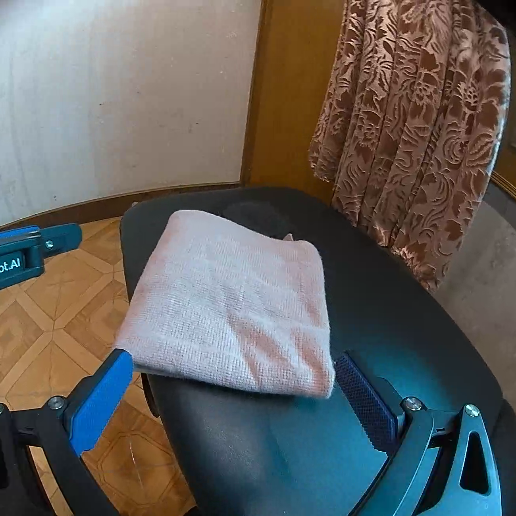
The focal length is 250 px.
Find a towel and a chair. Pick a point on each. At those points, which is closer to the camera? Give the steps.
Towel: pixel (230, 306), depth ≈ 31.2 cm
Chair: pixel (412, 302), depth ≈ 41.1 cm
Compare the depths: 31.2 < 41.1
Closer: towel
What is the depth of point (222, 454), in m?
0.22
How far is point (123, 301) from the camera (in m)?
1.01
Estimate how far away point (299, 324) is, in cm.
30.6
